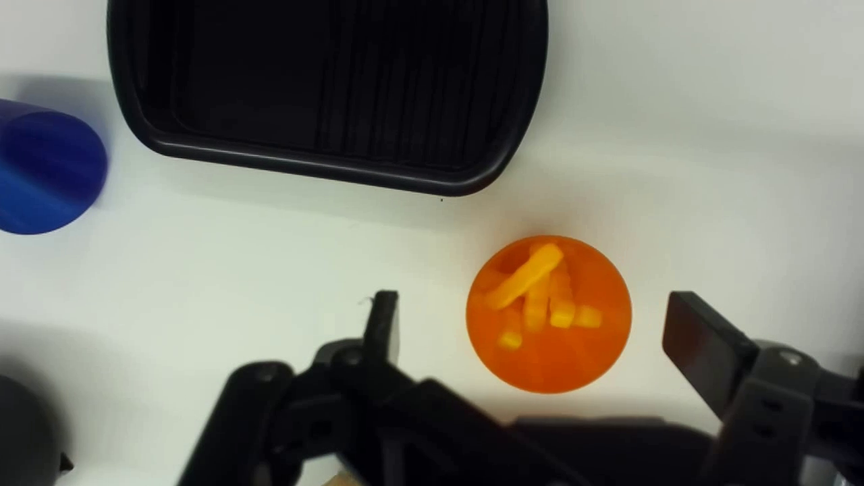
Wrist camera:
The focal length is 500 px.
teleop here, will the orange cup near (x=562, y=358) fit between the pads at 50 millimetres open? no
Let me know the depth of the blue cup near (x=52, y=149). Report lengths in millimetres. The blue cup near (x=52, y=149) sits about 335 millimetres away.
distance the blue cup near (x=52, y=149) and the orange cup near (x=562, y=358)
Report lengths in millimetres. Looks like 358 millimetres.
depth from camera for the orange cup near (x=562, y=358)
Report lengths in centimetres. Somewhere near 27.0 centimetres.
